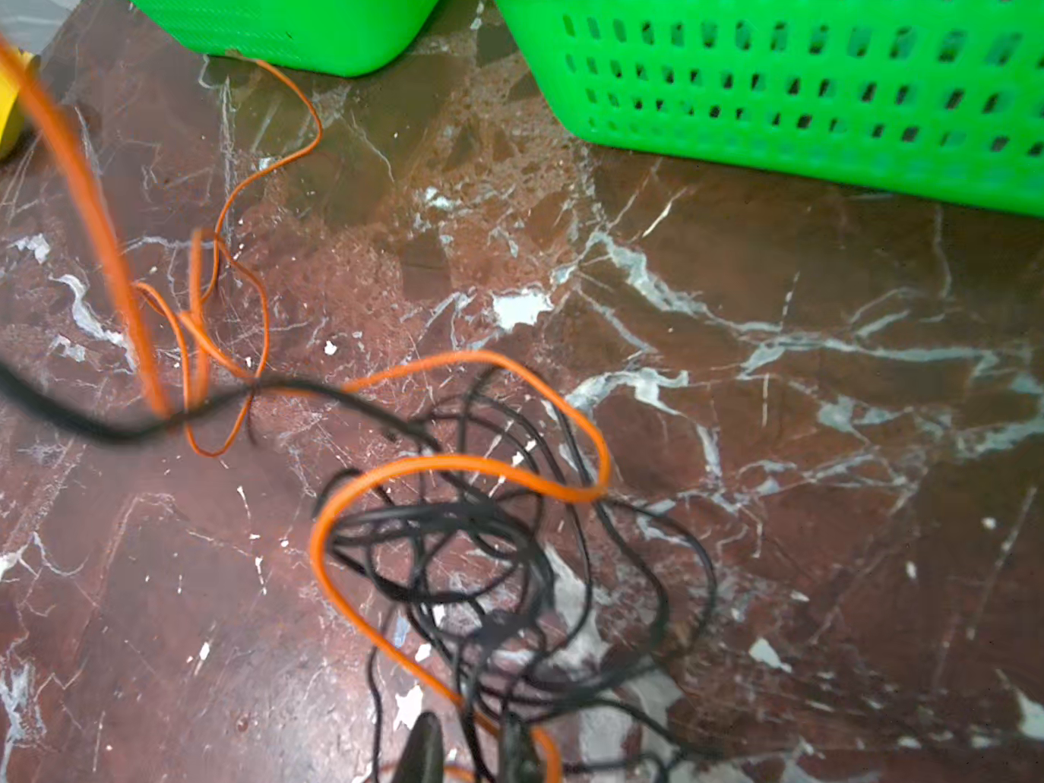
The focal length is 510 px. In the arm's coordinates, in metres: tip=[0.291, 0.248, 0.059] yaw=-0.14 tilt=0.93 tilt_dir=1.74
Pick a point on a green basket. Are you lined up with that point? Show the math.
Green basket: pixel (1024, 98)
Where the gripper would land, going straight down: (527, 716)
Gap right in the image ≈ 0.116 m
Gap up in the image ≈ 0.102 m
Image right, in the arm's axes = (cos(yaw), sin(yaw)) = (cos(-0.14), sin(-0.14)) = (0.990, -0.140)
Image up, in the arm's axes = (-sin(yaw), cos(yaw)) = (0.140, 0.990)
Move = gap right × image right + gap up × image up = 0.116 × (0.990, -0.140) + 0.102 × (0.140, 0.990) = (0.129, 0.085) m
New position = tip + move = (0.291, 0.248) + (0.129, 0.085) = (0.420, 0.333) m
Length of the move = √(0.129² + 0.085²) = 0.154 m
Lined up (within 0.02 m)? 0.154 ≥ 0.02, so no
